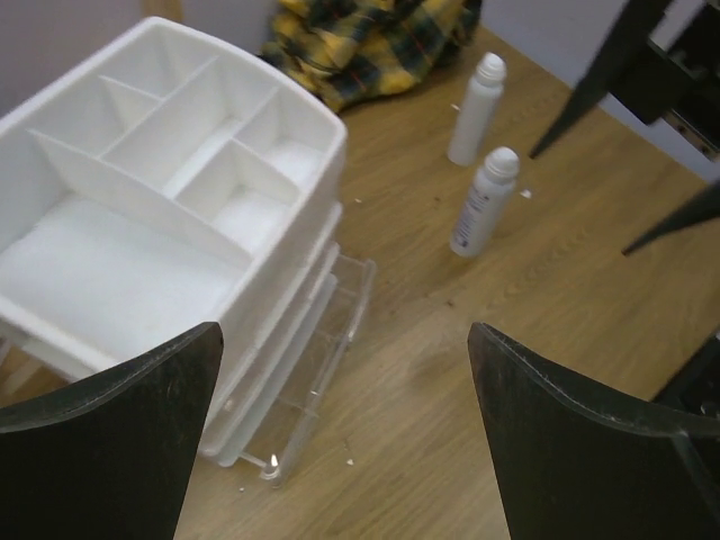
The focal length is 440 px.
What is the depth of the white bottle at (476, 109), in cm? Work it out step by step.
True size ≈ 15.6 cm
Opposite edges: (456, 164), (497, 56)
Size in pixels = √((497 - 456)² + (164 - 56)²) = 116 px
Distance from the camera = focal length × true size / size in pixels = 440 × 15.6 / 116 = 59.2 cm
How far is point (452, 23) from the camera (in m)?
0.667
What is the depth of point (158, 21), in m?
0.316
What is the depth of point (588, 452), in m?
0.071
